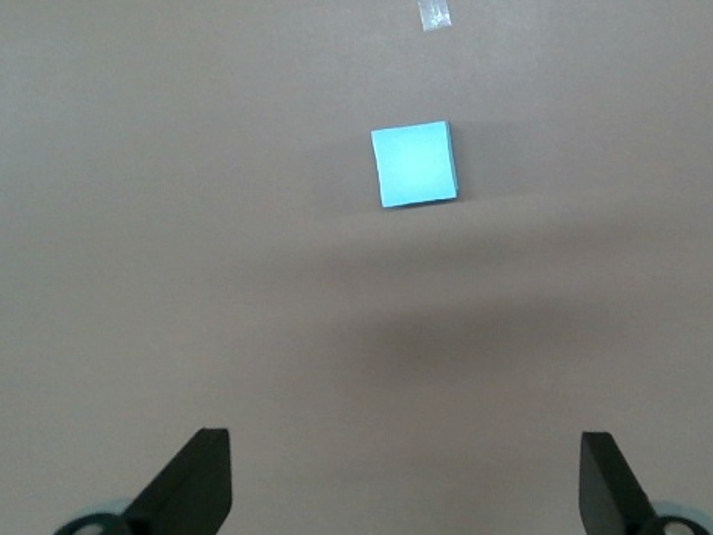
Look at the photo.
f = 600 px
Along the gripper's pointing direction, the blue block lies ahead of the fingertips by 307 mm.
